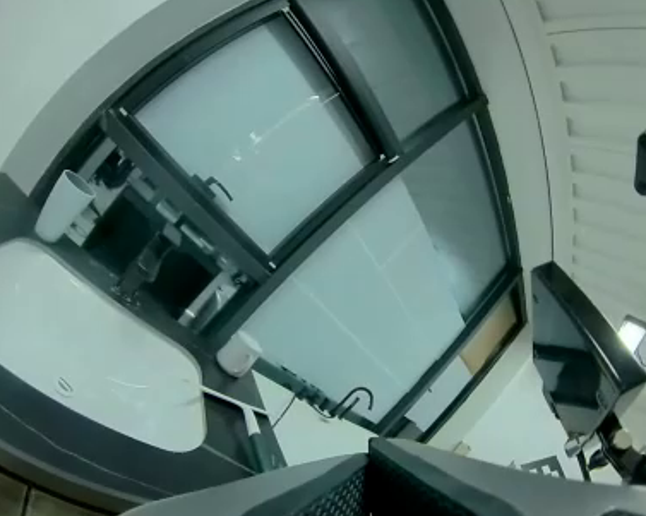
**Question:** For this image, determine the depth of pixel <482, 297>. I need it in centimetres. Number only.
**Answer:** 202.8

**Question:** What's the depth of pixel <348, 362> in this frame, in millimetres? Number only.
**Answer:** 1531

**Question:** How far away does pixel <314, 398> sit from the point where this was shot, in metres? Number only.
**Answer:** 1.317

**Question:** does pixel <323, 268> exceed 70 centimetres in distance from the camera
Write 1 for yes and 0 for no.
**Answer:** 1

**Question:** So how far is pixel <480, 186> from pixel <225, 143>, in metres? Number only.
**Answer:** 1.630

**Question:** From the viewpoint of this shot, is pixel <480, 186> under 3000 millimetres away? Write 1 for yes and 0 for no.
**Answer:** 1

